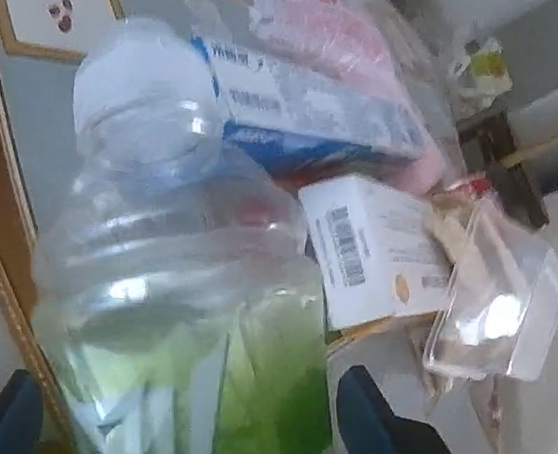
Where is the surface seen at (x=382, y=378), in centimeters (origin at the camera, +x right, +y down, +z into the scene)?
(5.7, 7.9, 26.3)

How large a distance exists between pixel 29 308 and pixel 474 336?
26.2 centimetres

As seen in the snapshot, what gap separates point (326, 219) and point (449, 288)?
3.87 inches

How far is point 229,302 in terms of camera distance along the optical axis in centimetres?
9.4

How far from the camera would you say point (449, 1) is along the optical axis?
2.17 metres

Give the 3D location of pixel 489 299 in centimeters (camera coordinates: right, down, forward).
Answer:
(13.4, 4.4, 30.2)

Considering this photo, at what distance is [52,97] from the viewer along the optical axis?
15.7 cm

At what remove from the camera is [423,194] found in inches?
14.17

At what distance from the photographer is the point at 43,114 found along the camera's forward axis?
0.15 metres

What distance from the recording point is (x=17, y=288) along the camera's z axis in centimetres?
12.4

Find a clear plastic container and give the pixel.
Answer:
(500,302)

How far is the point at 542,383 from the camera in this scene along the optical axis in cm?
152.8

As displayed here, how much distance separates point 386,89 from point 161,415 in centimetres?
27.4

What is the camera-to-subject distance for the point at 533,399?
1.51 m

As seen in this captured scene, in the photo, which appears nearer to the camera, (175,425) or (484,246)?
(175,425)

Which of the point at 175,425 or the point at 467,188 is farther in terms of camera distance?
the point at 467,188

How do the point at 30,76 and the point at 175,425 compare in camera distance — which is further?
the point at 30,76

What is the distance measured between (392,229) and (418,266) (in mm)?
29

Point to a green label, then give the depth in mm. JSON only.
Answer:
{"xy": [200, 385], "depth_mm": 88}
